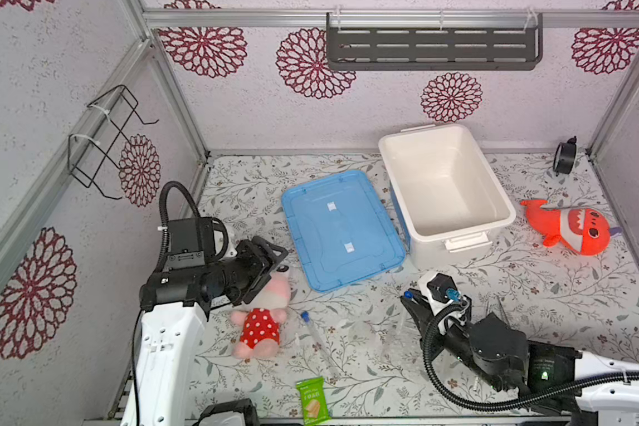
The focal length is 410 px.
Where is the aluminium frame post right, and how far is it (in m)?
(633, 99), 1.105 m
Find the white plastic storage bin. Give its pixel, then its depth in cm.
(448, 195), 115.1 cm
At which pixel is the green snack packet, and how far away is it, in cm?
(315, 410), 78.5 cm
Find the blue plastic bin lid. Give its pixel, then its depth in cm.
(341, 234), 106.6 cm
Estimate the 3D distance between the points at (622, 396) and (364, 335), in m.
0.513
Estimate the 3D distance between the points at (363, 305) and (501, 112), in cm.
66.4
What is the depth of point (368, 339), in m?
0.879
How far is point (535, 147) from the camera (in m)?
1.283
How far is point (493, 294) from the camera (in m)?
0.951
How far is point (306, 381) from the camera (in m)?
0.825
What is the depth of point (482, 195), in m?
0.995
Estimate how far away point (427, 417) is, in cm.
78.6
